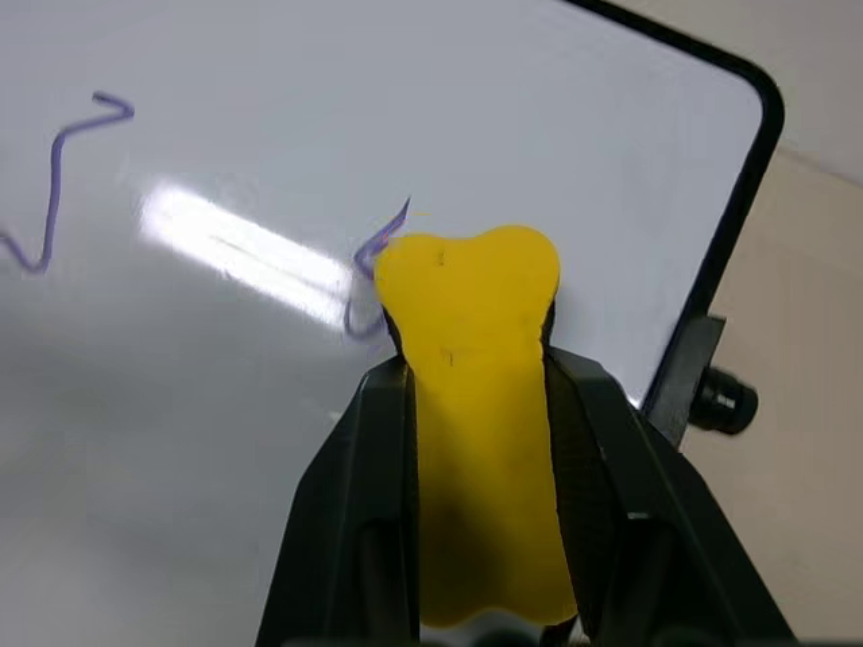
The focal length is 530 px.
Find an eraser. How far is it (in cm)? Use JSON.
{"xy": [478, 406], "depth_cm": 9.7}
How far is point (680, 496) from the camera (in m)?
0.065
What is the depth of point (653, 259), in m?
0.122
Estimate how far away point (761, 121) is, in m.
0.130
